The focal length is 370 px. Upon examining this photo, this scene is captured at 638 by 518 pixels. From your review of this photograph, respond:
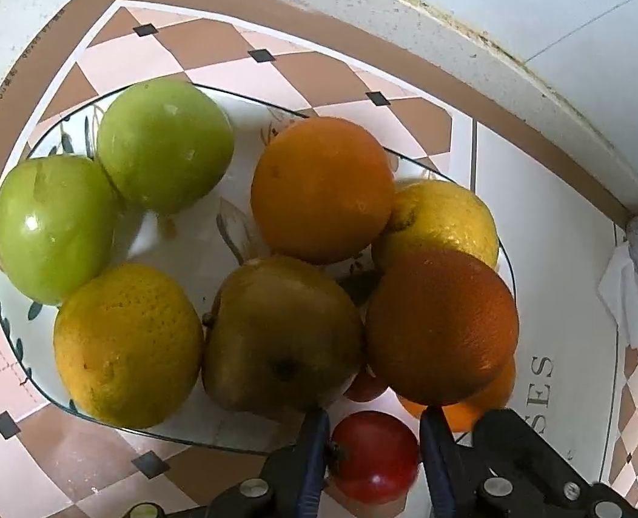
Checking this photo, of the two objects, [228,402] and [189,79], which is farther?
[189,79]

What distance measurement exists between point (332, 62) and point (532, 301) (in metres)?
0.23

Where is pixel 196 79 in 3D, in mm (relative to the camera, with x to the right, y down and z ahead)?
(-75, -108, 195)

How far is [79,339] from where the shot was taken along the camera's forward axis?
9.7 cm

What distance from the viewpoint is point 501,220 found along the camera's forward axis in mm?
250

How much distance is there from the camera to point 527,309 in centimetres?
24.1

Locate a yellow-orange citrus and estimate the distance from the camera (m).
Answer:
[127, 345], 0.100 m

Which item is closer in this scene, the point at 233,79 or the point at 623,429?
the point at 233,79

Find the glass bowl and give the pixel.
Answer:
(14,332)

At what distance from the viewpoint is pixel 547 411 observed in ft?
0.75

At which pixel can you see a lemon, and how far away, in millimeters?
(439, 220), 147 millimeters

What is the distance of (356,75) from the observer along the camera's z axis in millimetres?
234

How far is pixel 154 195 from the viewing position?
0.14m

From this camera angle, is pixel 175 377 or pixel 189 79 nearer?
pixel 175 377

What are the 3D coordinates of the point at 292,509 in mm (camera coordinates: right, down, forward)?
(-8, 54, 68)

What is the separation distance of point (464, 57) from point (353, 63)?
8.8 cm

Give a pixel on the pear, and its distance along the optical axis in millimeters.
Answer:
(278,332), 109 millimeters

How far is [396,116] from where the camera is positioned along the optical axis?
0.24 metres

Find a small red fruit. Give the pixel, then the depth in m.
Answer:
(366,387), 0.143 m

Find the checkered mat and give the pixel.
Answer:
[66,472]

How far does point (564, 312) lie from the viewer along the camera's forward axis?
257 mm

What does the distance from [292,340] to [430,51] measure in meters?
0.25

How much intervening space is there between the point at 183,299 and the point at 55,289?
5.2 centimetres
